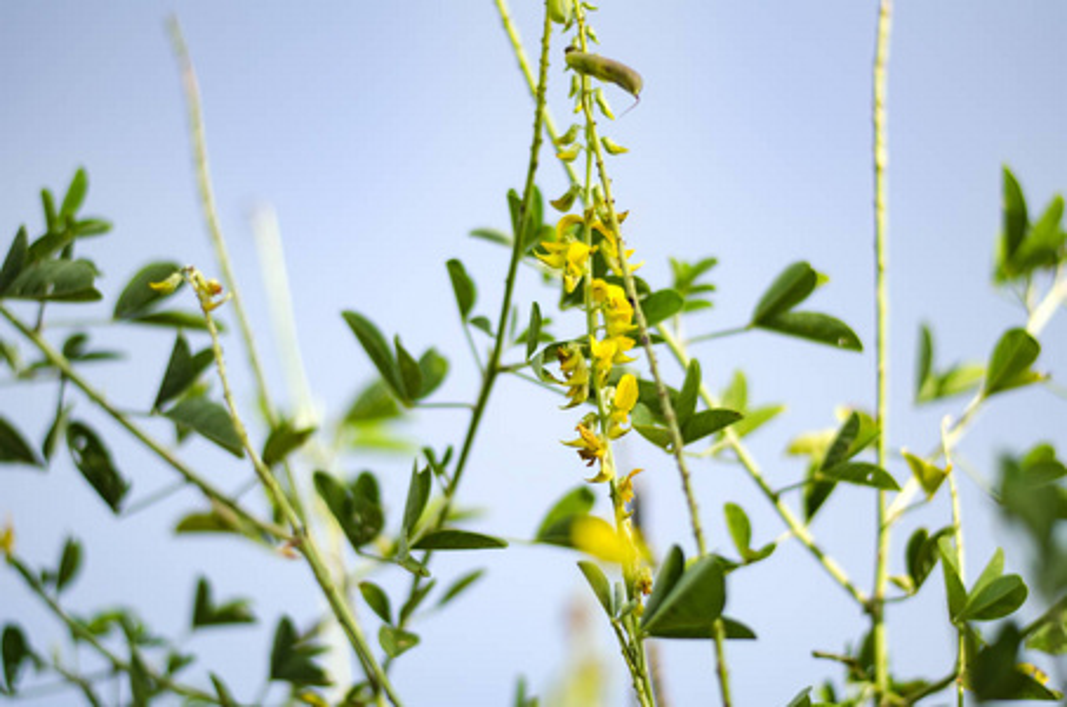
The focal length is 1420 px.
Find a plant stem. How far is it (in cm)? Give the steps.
Location: (217, 234)
Edge pixels: (170, 17), (302, 517)
Apparent size = sqrt((302 - 170)^2 + (517 - 17)^2) = 517 px
Real size ≈ 25.3 cm
Distance from the camera = focal length * real size / apparent size = 1420 * 25.3 / 517 = 69.5 cm
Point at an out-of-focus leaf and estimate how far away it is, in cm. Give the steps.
Location: (95, 465)
Edge pixels: (71, 423), (121, 507)
Apparent size = sqrt((121 - 71)^2 + (507 - 423)^2) = 98 px
Real size ≈ 4.8 cm
Distance from the camera = focal length * real size / apparent size = 1420 * 4.8 / 98 = 69.6 cm
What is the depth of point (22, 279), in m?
0.652
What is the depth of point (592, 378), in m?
0.560
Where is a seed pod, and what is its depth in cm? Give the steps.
Location: (606, 71)
Edge pixels: (566, 55), (641, 86)
Apparent size = sqrt((641 - 566)^2 + (86 - 55)^2) = 81 px
Real size ≈ 3.0 cm
Distance from the camera = focal length * real size / apparent size = 1420 * 3.0 / 81 = 52.6 cm
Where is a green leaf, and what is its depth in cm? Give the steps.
Location: (813, 328)
Edge pixels: (759, 321), (860, 342)
Apparent size = sqrt((860 - 759)^2 + (342 - 321)^2) = 103 px
Real size ≈ 5.0 cm
Distance from the camera = focal length * real size / apparent size = 1420 * 5.0 / 103 = 68.9 cm
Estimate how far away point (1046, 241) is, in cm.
76.9
